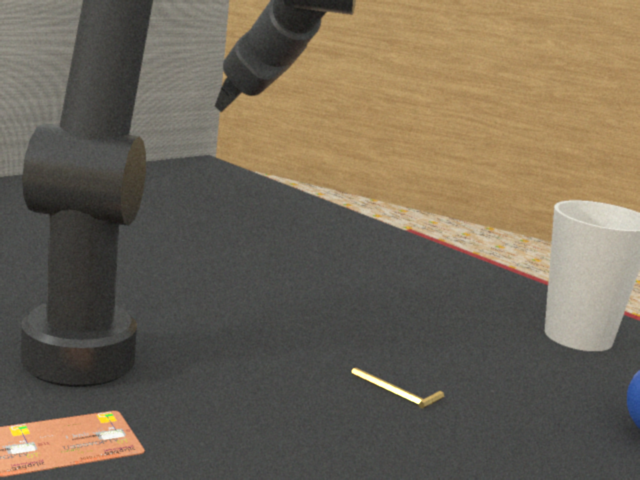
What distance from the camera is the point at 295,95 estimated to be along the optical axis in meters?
4.516

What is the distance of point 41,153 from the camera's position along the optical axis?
0.628m

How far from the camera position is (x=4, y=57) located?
1072mm

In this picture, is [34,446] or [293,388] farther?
[293,388]

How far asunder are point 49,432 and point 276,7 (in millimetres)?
523

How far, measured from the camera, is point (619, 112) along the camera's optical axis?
154.20 inches

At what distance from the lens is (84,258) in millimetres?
650

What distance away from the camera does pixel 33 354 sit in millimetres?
661

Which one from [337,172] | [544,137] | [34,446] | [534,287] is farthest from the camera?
[337,172]

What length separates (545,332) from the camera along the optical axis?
2.806 feet

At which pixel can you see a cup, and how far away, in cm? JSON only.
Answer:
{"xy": [591, 272], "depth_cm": 80.1}

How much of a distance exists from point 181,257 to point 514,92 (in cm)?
334.4

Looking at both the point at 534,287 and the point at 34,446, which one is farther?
the point at 534,287

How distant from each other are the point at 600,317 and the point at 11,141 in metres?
0.672

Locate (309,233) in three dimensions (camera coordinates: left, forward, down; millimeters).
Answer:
(11, 1046, -7)

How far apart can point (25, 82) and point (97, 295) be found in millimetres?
517

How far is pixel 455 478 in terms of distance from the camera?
0.610m

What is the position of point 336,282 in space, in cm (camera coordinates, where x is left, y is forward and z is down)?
(-1.5, 91.4, 3.9)
